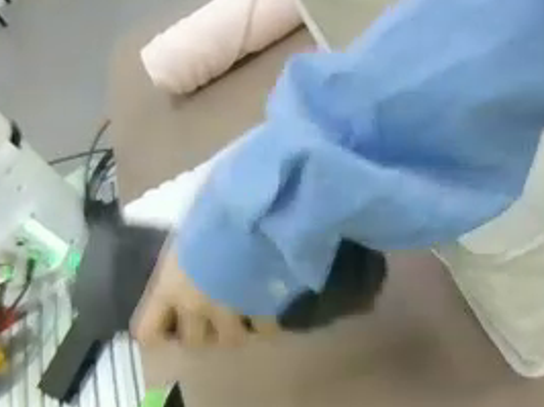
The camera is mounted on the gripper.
closest to cam between point (138,35) and point (133,383)? Reply in plain English.
Answer:
Depth-wise, of point (138,35) and point (133,383), the nearer is point (133,383).
closest to cam between point (21,164) and point (352,35)? Reply in plain English.
Answer:
Depth-wise, of point (21,164) and point (352,35), the nearer is point (352,35).
Compute the depth of point (356,133) in camera coordinates. I need it in cm. Reply in plain English.
Answer:
The z-distance from the camera to point (356,133) is 36.0 centimetres.
So how far away from us is point (479,54) in this picture in cm? Reply in plain English.
Answer:
The camera is separated from point (479,54) by 32.1 centimetres.
how far away is point (448,209) from the camera in this shot
I need it in cm. Reply in plain English.
Answer:
The estimated depth of point (448,209) from the camera is 36.1 centimetres.
Compute the norm of the vector from point (352,35) to point (138,35). I need it in cm. Reply in plain English.
Answer:
The real-world distance between point (352,35) and point (138,35) is approximately 46.9 centimetres.
